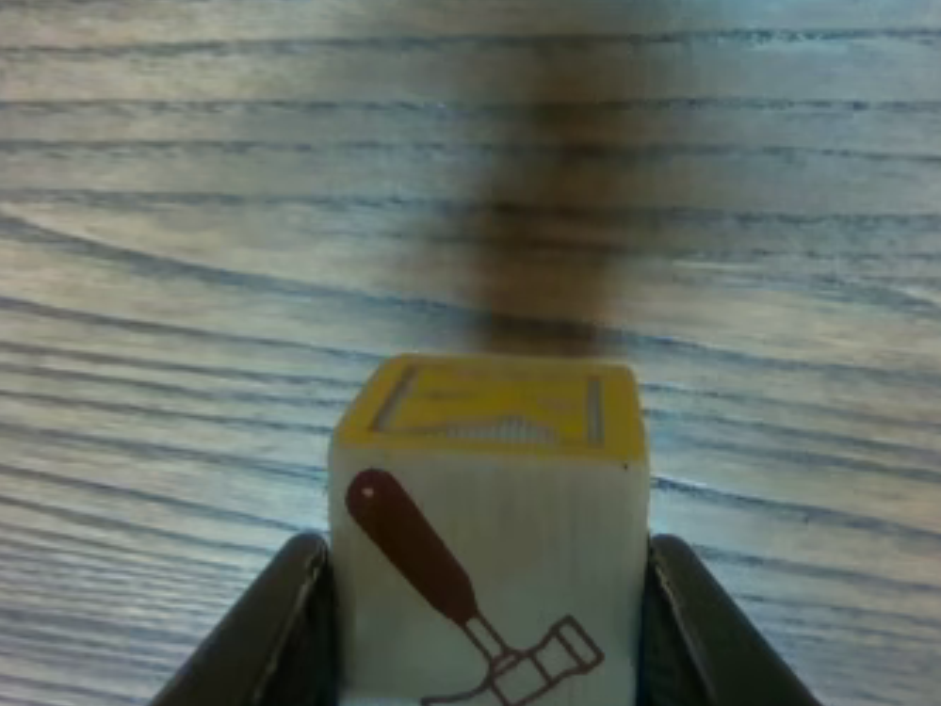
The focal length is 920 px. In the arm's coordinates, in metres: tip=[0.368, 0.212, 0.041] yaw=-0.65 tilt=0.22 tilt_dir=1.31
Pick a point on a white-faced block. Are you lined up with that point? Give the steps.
White-faced block: at (487, 456)
Going straight down, the gripper lands at: (481, 589)
Error right in the image ≈ 0.001 m
Error up in the image ≈ 0.018 m
Image right, in the arm's axes = (cos(yaw), sin(yaw)) = (cos(-0.65), sin(-0.65)) = (0.796, -0.605)
Image up, in the arm's axes = (-sin(yaw), cos(yaw)) = (0.605, 0.796)
Move = error right × image right + error up × image up = 0.001 × (0.796, -0.605) + 0.018 × (0.605, 0.796) = (0.012, 0.014) m
New position = tip + move = (0.368, 0.212) + (0.012, 0.014) = (0.380, 0.226) m
Length of the move = √(0.012² + 0.014²) = 0.018 m
Lined up (within 0.02 m)? 0.018 < 0.02, so yes
